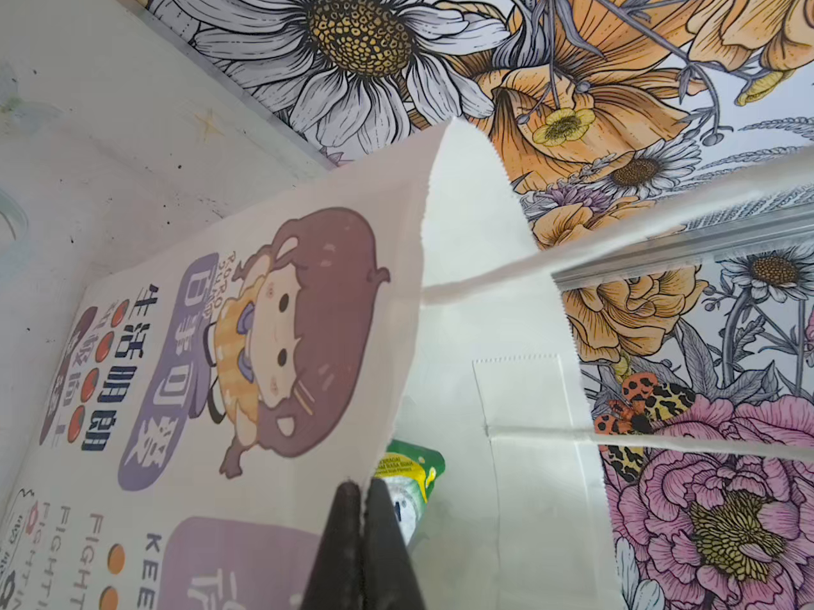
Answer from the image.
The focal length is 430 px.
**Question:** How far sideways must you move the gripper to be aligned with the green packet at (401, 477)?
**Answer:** About 0.7 in right, I think.

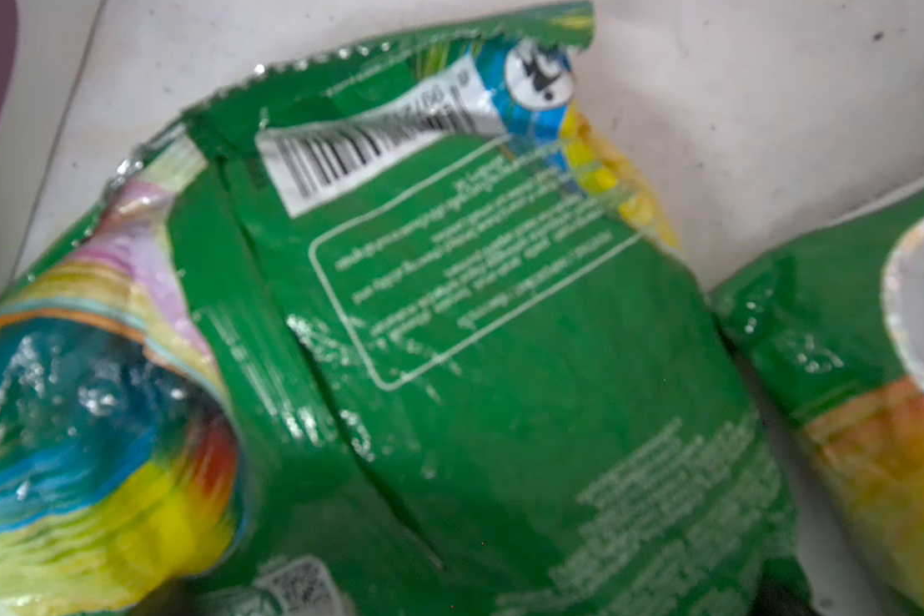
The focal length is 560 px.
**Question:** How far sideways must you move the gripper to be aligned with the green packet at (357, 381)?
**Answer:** About 0.6 in left, I think.

